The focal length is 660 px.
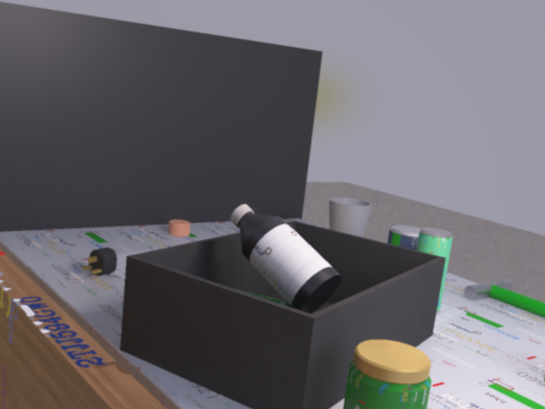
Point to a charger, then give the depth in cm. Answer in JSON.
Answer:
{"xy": [102, 261], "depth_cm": 106.1}

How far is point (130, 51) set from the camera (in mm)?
1354

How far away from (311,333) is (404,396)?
0.351 ft

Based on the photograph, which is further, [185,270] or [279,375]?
[185,270]

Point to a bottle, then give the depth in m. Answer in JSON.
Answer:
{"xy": [285, 259], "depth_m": 0.790}

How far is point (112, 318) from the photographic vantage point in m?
0.90

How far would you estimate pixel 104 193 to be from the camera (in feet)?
4.54

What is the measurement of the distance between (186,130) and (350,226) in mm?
425

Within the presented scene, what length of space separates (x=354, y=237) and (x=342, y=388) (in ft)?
1.10

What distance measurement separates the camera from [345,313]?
70.1 cm

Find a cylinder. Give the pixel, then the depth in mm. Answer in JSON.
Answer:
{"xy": [179, 227], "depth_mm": 1387}

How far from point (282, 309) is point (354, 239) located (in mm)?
387

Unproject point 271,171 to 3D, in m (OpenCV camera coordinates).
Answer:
(-0.002, -0.083, 1.641)

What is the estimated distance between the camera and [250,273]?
999 mm

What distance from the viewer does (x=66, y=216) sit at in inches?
52.96

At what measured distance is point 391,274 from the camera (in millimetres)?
997

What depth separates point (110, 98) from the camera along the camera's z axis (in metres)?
1.35

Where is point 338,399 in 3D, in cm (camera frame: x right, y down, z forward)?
(7.4, 21.7, 73.1)
